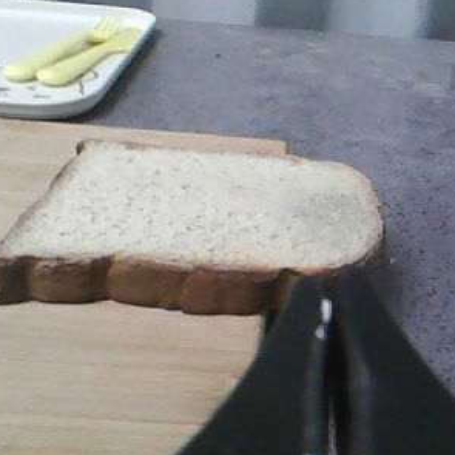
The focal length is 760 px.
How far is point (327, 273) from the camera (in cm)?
26.8
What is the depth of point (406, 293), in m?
0.318
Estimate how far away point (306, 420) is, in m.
0.074
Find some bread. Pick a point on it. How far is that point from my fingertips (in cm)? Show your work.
Where the fingertips would meet: pixel (343, 331), depth ≈ 11.7 cm
Bread: pixel (193, 232), depth ≈ 28.7 cm
Ahead = object depth − fingertip depth = 28.7 − 11.7 = 17.0 cm
Right of the fingertips ≈ -5.2 cm
Down from the fingertips ≈ 0.9 cm
Total distance = √(ahead² + right² + down²) = √(17.0² + (-5.2)² + 0.9²) = 17.8 cm
